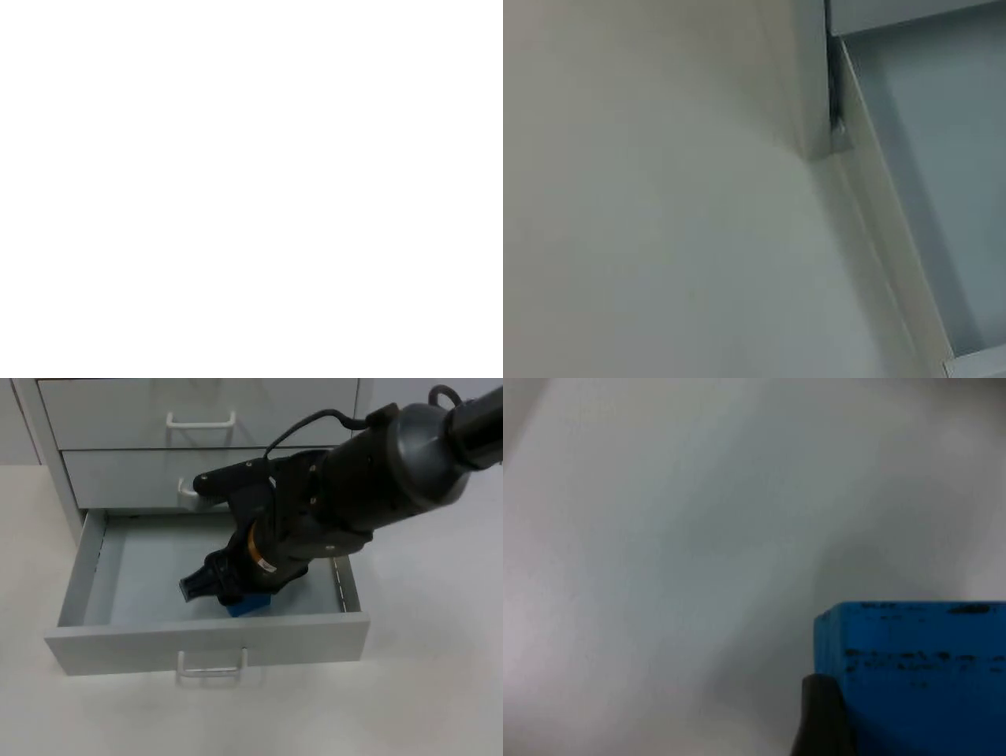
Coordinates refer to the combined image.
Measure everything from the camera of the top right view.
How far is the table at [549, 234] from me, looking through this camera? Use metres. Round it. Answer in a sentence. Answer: The depth is 0.51 m.
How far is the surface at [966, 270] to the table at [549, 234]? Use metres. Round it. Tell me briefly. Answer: Roughly 0.23 m in a straight line.
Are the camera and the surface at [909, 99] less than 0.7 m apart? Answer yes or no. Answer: Yes
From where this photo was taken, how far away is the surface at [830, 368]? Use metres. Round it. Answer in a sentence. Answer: That's 0.45 m.
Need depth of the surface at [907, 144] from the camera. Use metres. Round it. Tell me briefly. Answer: 0.50 m from the camera.
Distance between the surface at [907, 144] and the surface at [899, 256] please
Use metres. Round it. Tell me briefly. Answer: Close to 0.08 m.
